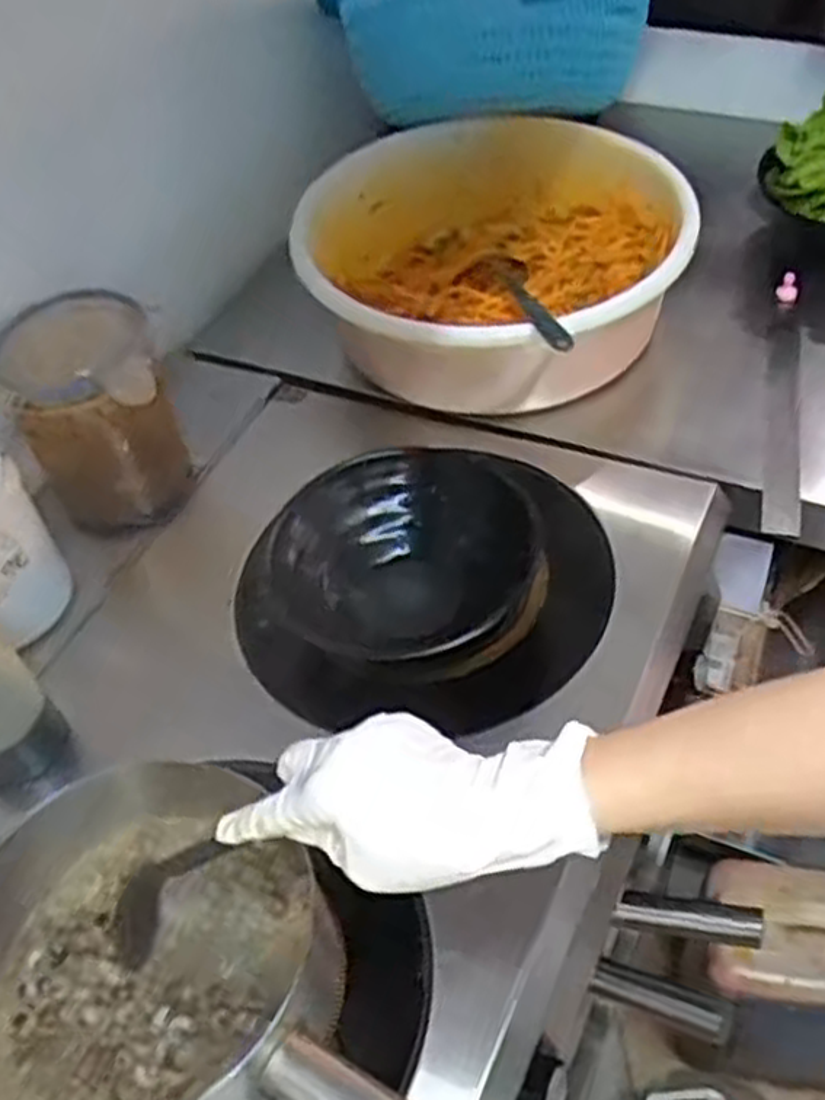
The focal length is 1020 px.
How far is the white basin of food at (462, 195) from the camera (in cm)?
92.9
